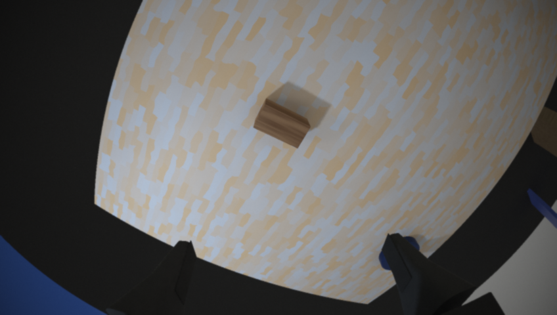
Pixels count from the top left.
The distance of the block at pixel (282, 123) from point (115, 83) is about 237 mm.
Measured in 3D, the distance from point (55, 170) to point (369, 58) is 2214 mm.
The Euclidean distance from point (69, 88) to point (108, 71) measures 372 mm.
Comparing point (96, 99) and the block at pixel (282, 123), the more distant object is point (96, 99).
Seen from the camera, point (55, 170) lies at a depth of 1297 mm.
The distance from point (220, 150) to point (96, 99) is 1316 mm.
Point (115, 83) sits 257 mm from the camera.
Comparing how far point (69, 88) and point (369, 58) are from the camera, the nearer is point (369, 58).
